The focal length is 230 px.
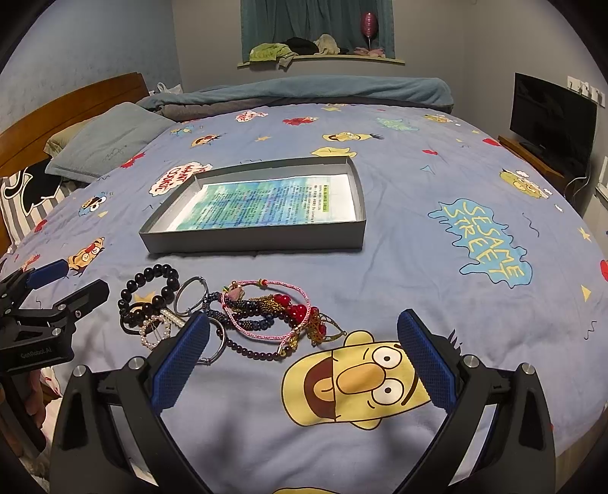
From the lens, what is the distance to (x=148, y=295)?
0.762 ft

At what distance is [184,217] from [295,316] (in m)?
0.268

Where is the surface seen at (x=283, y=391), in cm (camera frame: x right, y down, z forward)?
(-1.3, 10.5, 15.0)

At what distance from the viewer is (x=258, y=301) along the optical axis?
200mm

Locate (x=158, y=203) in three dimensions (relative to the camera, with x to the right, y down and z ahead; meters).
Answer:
(-0.289, -0.091, 0.404)

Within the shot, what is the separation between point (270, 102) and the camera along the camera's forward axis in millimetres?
1051

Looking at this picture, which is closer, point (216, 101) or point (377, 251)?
point (377, 251)

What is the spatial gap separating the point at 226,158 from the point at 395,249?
469 millimetres

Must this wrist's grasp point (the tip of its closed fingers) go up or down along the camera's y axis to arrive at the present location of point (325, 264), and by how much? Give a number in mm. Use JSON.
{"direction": "up", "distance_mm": 21}

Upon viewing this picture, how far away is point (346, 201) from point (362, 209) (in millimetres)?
76

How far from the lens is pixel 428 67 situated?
1530 mm

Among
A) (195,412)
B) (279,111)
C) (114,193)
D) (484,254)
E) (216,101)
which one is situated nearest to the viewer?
(195,412)

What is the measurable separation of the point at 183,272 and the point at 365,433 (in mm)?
249

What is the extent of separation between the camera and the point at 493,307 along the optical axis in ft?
0.564

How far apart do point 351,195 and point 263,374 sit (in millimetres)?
262

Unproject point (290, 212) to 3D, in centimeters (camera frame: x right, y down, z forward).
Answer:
(-1.4, -4.9, 31.8)

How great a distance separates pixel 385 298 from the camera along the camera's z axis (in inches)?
7.70

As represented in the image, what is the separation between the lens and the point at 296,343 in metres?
0.177

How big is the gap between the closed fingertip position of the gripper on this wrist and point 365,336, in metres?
0.077

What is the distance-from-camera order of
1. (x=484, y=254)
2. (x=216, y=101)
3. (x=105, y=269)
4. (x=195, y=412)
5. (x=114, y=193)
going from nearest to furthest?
(x=195, y=412), (x=484, y=254), (x=105, y=269), (x=114, y=193), (x=216, y=101)

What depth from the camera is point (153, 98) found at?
1.045m

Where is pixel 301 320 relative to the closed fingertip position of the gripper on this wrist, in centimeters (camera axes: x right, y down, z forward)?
(-0.1, 2.1, 5.3)

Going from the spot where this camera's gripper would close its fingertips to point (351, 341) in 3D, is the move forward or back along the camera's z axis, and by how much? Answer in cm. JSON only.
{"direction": "forward", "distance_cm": 4.6}

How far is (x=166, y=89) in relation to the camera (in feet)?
5.056

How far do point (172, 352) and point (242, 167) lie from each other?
37.5 centimetres

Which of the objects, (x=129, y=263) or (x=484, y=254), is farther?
(x=129, y=263)

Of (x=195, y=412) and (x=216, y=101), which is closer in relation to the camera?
(x=195, y=412)
